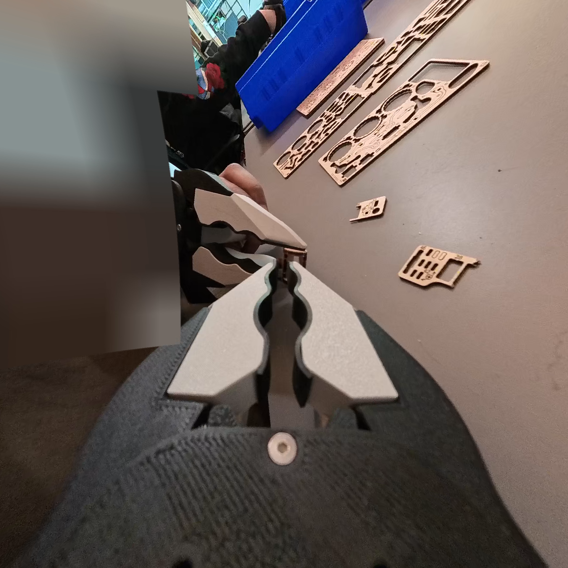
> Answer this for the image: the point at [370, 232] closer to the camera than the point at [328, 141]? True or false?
true
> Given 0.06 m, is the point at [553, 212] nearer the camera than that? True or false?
false
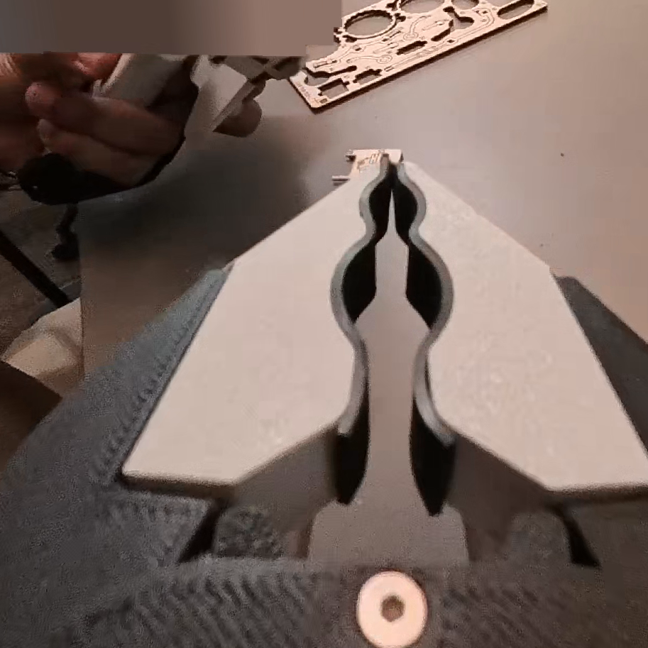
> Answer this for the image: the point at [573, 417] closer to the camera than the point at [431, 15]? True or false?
true
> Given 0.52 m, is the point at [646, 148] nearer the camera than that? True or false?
true
